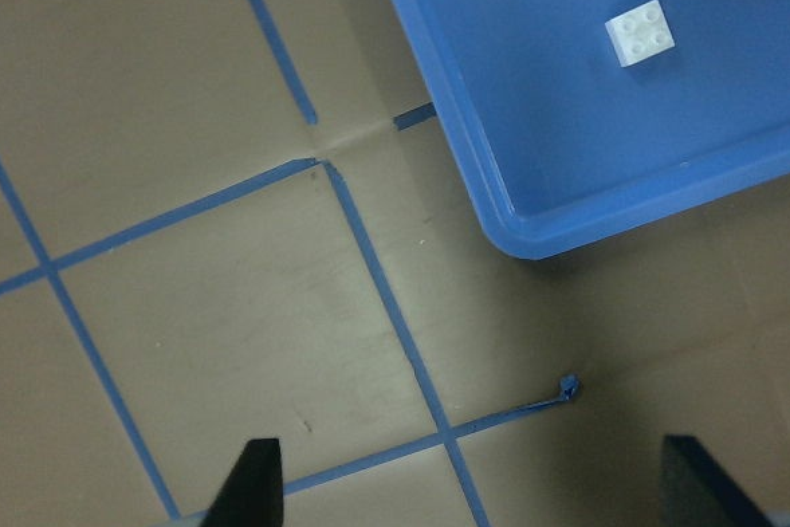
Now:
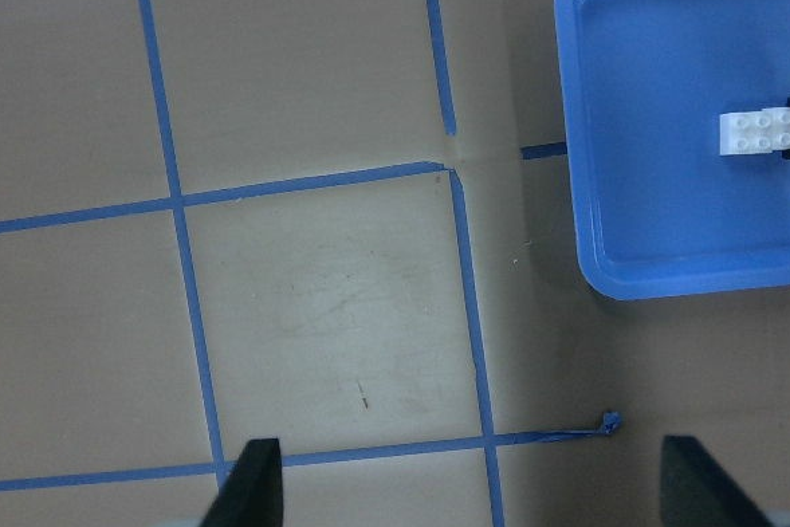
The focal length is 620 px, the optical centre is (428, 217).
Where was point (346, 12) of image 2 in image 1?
[161, 15]
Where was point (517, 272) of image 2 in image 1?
[427, 253]
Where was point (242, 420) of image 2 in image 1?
[186, 472]
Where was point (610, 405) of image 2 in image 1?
[564, 369]
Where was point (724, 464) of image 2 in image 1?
[702, 401]
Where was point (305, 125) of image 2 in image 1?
[155, 152]
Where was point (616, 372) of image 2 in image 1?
[561, 332]
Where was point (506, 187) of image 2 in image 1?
[389, 164]
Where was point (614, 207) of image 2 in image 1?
[512, 156]
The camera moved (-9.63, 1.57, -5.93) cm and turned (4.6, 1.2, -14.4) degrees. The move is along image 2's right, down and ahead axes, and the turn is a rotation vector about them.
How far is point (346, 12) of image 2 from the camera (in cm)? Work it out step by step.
Match in image 1: (161, 15)
Lens distortion: small
Corrected for the turn = (161, 15) rotated by (-4.6, -1.2, 14.4) degrees = (205, 7)
Parallax in x = 205 - 346 = -141 px
Pixels from centre = 205 - 428 = -223 px
Depth = (focal length × move right - pixels from centre × move ahead) / parallax = (620 × (-9.63) - (-223) × (-5.93)) / (-141) = (-5970.6 - 1322.39) / (-141) = -7292.99 / (-141) = 51.7 cm
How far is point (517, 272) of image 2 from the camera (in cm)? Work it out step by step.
Match in image 1: (427, 253)
Lens distortion: small
Corrected for the turn = (427, 253) rotated by (-4.6, -1.2, 14.4) degrees = (399, 300)
Parallax in x = 399 - 517 = -118 px
Pixels from centre = 399 - 428 = -29 px
Depth = (focal length × move right - pixels from centre × move ahead) / parallax = (620 × (-9.63) - (-29) × (-5.93)) / (-118) = (-5970.6 - 171.97) / (-118) = -6142.57 / (-118) = 52.1 cm
